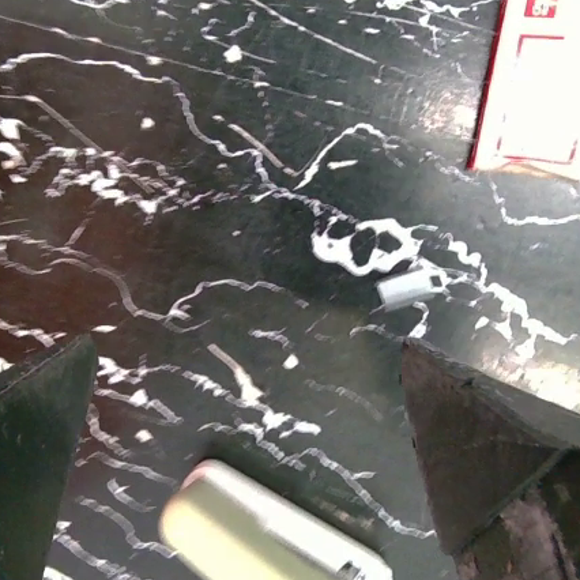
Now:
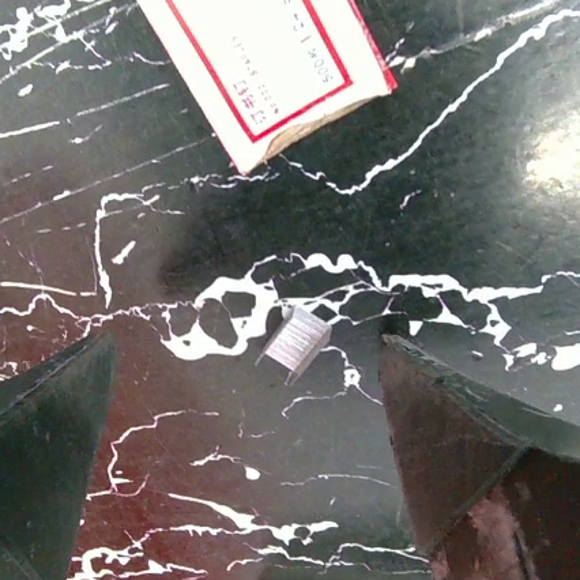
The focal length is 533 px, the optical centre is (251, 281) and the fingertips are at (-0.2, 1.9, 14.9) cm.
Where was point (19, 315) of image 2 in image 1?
[222, 153]
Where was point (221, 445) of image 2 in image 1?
[287, 329]
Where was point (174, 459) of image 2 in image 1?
[241, 321]
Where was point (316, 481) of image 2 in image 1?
[333, 390]
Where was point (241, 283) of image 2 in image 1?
[401, 231]
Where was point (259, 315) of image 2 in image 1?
[394, 257]
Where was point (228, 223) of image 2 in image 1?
[426, 190]
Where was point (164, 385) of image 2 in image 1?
[285, 264]
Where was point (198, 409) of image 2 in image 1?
[295, 294]
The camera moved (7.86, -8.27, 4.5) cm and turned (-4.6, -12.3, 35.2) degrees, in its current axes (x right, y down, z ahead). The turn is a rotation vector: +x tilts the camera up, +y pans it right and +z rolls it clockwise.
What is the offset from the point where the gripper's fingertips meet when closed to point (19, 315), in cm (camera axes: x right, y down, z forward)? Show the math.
In image 1: (222, 153)
Lens distortion: small
With the camera's turn undone = (222, 153) rotated by (4.6, 12.3, -35.2) degrees = (247, 117)
Parallax in x = 247 − 19 = 228 px
Pixels from centre = 247 − 251 = -4 px
Depth = (focal length × move right − pixels from centre × move ahead) / parallax = (533 × 7.86 − (-4) × 4.5) / 228 = (4189.38 − (-18)) / 228 = 4207.38 / 228 = 18.5 cm
Right of the camera = (x − centre x) × depth / focal length = (19 − 251) × 18.5 / 533 = -8.1 cm
Down from the camera = (y − centre y) × depth / focal length = (315 − 281) × 18.5 / 533 = 1.2 cm
Offset = (right, down, depth) − fingertips = (-8.1, 1.2, 18.5) − (-0.2, 1.9, 14.9) = (-7.9, -0.7, 3.6) cm
Would the fingertips close on that exact spot? no
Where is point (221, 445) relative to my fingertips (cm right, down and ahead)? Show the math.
In image 1: (287, 329)
Lens distortion: small
With the camera's turn undone = (287, 329) rotated by (4.6, 12.3, -35.2) degrees = (407, 224)
Parallax in y = 224 − 445 = -221 px
Pixels from centre = 224 − 281 = -57 px
Depth = (focal length × move down − pixels from centre × move ahead) / parallax = (533 × (-8.27) − (-57) × 4.5) / (-221) = (-4407.91 − (-256.5)) / (-221) = -4151.41 / (-221) = 18.8 cm
Right of the camera = (x − centre x) × depth / focal length = (221 − 251) × 18.8 / 533 = -1.1 cm
Down from the camera = (y − centre y) × depth / focal length = (445 − 281) × 18.8 / 533 = 5.8 cm
Offset = (right, down, depth) − fingertips = (-1.1, 5.8, 18.8) − (-0.2, 1.9, 14.9) = (-0.9, 3.9, 3.9) cm
Would the fingertips close on that exact spot? no
